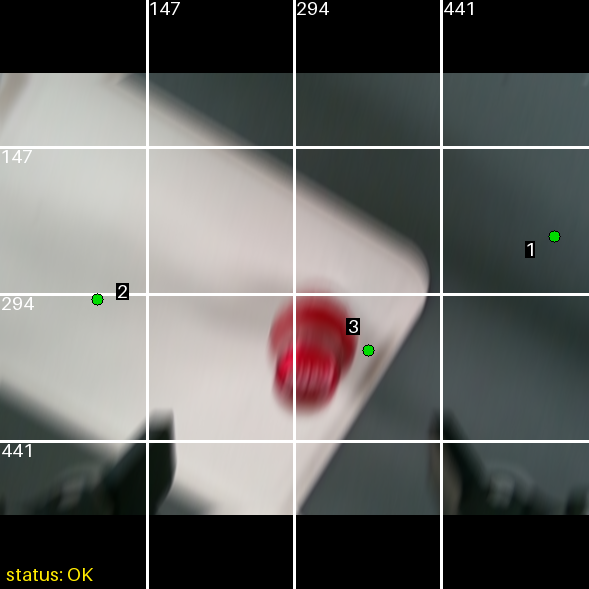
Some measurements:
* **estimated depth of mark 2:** 374 mm.
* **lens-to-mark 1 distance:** 358 mm.
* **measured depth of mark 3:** 369 mm.
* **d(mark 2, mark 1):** 396 mm.
